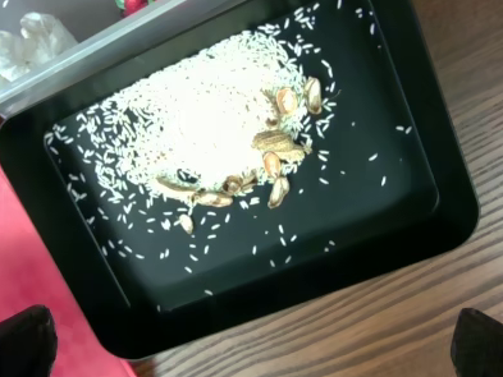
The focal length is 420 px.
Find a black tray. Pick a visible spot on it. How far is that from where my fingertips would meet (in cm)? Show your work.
Where the fingertips would meet: pixel (252, 327), depth ≈ 9.5 cm
Black tray: pixel (394, 223), depth ≈ 29.6 cm
Forward = object depth - fingertip depth = 29.6 - 9.5 = 20.1 cm
Right of the fingertips ≈ 10.1 cm
Down from the fingertips ≈ -0.1 cm
Straight-line distance = √(forward² + right² + down²) = √(20.1² + 10.1² + (-0.1)²) = 22.5 cm
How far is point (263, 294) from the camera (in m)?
0.30
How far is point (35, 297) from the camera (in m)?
0.33
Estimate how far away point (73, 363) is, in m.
0.34
